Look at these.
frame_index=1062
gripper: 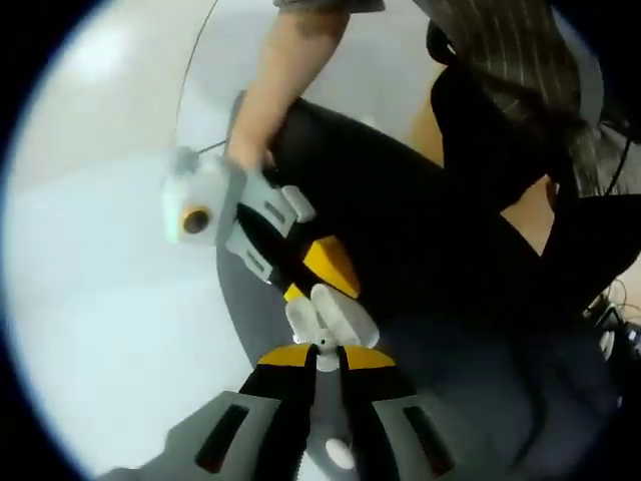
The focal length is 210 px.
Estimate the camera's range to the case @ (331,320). Roughly 0.142 meters.
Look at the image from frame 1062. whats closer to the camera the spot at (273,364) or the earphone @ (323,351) The spot at (273,364).
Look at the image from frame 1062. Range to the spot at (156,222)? Roughly 0.491 meters.
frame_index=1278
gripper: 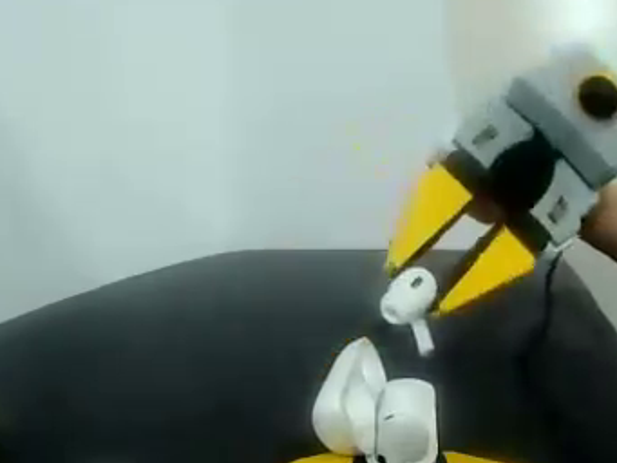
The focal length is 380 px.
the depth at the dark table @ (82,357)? Roughly 0.270 meters.
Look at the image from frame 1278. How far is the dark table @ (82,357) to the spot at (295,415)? Roughly 0.211 meters.
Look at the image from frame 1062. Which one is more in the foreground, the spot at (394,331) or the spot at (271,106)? The spot at (394,331).
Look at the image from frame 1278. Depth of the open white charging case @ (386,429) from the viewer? Roughly 0.094 meters.
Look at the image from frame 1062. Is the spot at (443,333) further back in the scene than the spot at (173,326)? No.
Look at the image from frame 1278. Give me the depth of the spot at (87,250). Roughly 0.566 meters.
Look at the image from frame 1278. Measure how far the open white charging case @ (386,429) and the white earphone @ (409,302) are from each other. Roughly 0.043 meters.
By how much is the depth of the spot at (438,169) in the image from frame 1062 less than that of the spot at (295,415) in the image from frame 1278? 0.067 meters.
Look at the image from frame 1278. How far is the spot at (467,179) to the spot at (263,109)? Roughly 0.710 meters.
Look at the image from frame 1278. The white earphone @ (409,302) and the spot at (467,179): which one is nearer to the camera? The white earphone @ (409,302).
